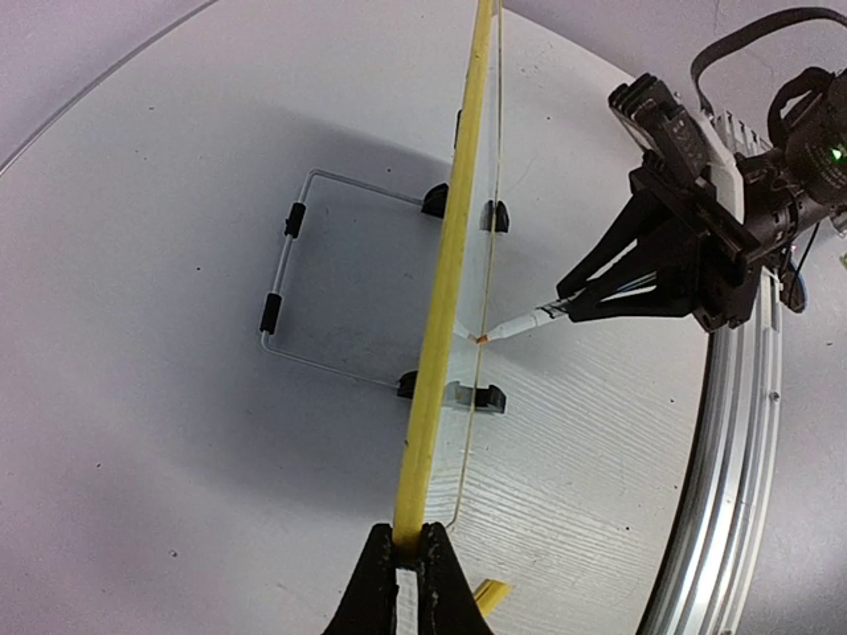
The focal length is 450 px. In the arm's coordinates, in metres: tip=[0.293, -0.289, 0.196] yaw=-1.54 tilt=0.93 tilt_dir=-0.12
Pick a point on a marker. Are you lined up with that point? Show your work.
Marker: at (551, 311)
Spot straight below the gripper: (356, 525)
Offset right in the image ≈ 0.095 m
Offset up in the image ≈ 0.112 m
Image right, in the arm's axes = (cos(yaw), sin(yaw)) = (cos(-1.54), sin(-1.54)) = (0.031, -1.000)
Image up, in the arm's axes = (-sin(yaw), cos(yaw)) = (1.000, 0.031)
Move = offset right × image right + offset up × image up = 0.095 × (0.031, -1.000) + 0.112 × (1.000, 0.031) = (0.115, -0.092) m
Goal = tip + move = (0.293, -0.289) + (0.115, -0.092) = (0.408, -0.381) m
Length of the move = √(0.115² + (-0.092)²) = 0.147 m
Lined up (within 0.02 m)? 0.147 ≥ 0.02, so no
